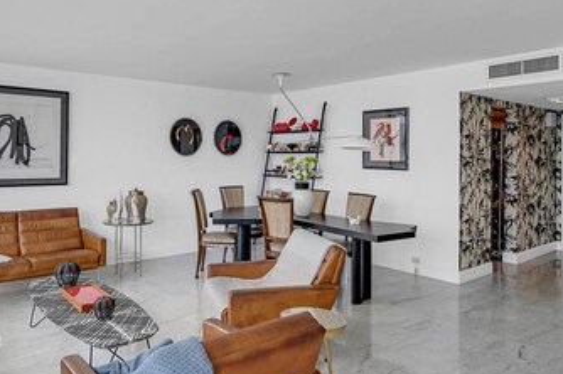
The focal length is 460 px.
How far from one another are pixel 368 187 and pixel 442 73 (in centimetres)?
172

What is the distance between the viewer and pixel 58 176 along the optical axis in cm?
517

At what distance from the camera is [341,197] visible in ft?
22.1

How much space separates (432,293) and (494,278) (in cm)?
121

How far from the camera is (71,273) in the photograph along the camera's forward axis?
337 centimetres

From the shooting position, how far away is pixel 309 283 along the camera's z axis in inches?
129

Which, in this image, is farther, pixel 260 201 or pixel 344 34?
pixel 260 201

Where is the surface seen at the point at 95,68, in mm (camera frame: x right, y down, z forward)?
(-2214, -1411, 5079)

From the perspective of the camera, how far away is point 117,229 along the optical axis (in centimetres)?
566

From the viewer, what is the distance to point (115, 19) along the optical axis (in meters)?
3.31

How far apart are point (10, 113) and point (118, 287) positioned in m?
2.30

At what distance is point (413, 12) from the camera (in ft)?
11.3

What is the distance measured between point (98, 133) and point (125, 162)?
53 cm

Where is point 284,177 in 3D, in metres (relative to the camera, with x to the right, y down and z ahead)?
(-0.01, -0.17, 7.37)

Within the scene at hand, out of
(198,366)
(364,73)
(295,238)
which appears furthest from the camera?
(364,73)

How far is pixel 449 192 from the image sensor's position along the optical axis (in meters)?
5.62

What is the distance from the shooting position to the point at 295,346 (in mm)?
1709

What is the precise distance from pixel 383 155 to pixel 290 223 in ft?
6.84

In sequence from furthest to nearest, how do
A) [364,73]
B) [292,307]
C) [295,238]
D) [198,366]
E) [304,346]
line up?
1. [364,73]
2. [295,238]
3. [292,307]
4. [304,346]
5. [198,366]

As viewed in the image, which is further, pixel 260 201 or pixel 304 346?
pixel 260 201

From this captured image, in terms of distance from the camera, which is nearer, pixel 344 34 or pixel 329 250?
pixel 329 250

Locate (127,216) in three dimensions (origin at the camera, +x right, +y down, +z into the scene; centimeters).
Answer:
(-191, 35, 541)

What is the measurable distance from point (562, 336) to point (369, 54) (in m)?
2.93
